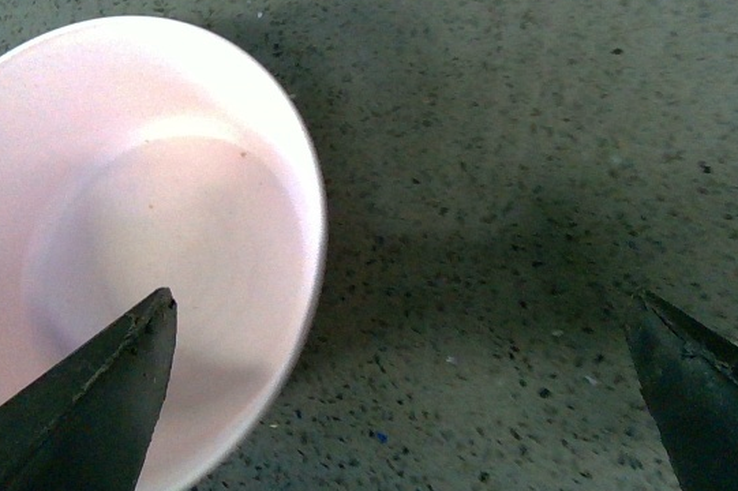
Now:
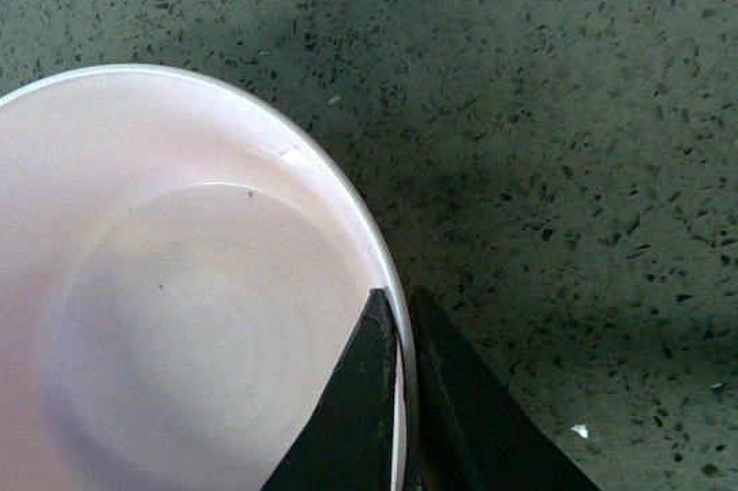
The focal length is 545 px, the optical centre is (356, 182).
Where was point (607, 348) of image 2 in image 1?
[479, 299]
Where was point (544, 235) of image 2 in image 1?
[441, 211]
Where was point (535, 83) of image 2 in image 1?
[446, 99]
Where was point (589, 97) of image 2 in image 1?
[485, 113]
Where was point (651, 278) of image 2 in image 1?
[516, 249]
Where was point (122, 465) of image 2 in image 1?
hidden
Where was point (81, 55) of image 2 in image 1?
hidden
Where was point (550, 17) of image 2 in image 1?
[462, 52]
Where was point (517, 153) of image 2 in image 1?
[427, 149]
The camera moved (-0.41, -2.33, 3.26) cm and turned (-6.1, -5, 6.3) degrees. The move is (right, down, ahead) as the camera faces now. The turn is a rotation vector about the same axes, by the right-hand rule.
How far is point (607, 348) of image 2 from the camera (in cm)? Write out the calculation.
Same point in image 1: (479, 299)
Lens distortion: small
Corrected for the turn = (479, 299) rotated by (6.1, 5, -6.3) degrees = (537, 225)
Disparity in y = 225 − 348 = -123 px
Pixels from centre = 225 − 182 = 43 px
Depth = (focal length × move down − pixels from centre × move ahead) ÷ disparity = (545 × (-2.33) − 43 × 3.26) ÷ (-123) = (-1269.85 − 140.18) ÷ (-123) = -1410.03 ÷ (-123) = 11.5 cm
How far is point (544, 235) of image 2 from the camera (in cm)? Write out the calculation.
Same point in image 1: (441, 211)
Lens distortion: small
Corrected for the turn = (441, 211) rotated by (6.1, 5, -6.3) degrees = (490, 141)
Disparity in y = 141 − 235 = -94 px
Pixels from centre = 141 − 182 = -41 px
Depth = (focal length × move down − pixels from centre × move ahead) ÷ disparity = (545 × (-2.33) − (-41) × 3.26) ÷ (-94) = (-1269.85 − (-133.66)) ÷ (-94) = -1136.19 ÷ (-94) = 12.1 cm
